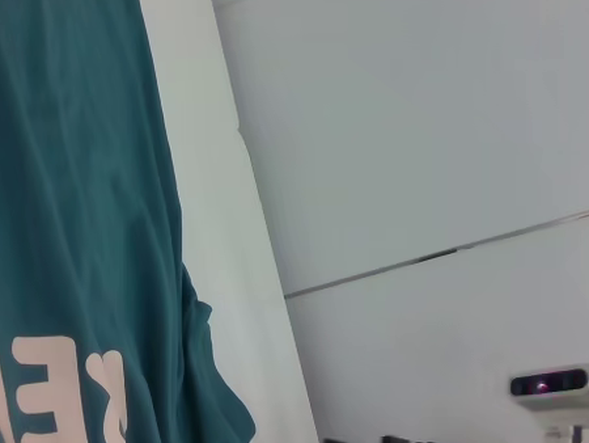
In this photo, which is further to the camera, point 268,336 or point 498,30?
point 498,30

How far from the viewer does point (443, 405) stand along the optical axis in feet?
2.922

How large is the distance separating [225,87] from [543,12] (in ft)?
1.218

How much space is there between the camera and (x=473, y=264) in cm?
90.3

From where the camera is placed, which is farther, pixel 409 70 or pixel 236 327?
pixel 409 70

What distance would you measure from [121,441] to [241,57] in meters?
0.704

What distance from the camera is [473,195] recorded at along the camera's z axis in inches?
35.96

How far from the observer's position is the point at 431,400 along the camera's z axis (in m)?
0.895

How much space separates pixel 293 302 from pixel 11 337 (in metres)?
0.620

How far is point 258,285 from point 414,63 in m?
0.338

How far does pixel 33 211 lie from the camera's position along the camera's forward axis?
36.2cm

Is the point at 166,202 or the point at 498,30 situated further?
the point at 498,30

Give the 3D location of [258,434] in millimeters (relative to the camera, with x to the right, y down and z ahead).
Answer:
(-30, 174, 657)

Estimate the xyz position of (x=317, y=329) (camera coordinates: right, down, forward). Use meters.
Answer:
(0.026, 0.126, 0.931)

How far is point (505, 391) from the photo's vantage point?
879mm

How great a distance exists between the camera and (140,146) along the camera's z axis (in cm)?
55.8

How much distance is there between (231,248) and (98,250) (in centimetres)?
31.2

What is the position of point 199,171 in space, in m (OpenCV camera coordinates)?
(-0.085, -0.045, 0.712)

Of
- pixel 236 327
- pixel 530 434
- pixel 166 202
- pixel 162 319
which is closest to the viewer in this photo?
pixel 162 319

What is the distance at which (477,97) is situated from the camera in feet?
3.044

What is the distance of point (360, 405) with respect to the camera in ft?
2.984

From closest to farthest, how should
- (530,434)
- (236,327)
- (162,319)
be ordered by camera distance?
(162,319) < (236,327) < (530,434)

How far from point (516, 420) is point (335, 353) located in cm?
20.4
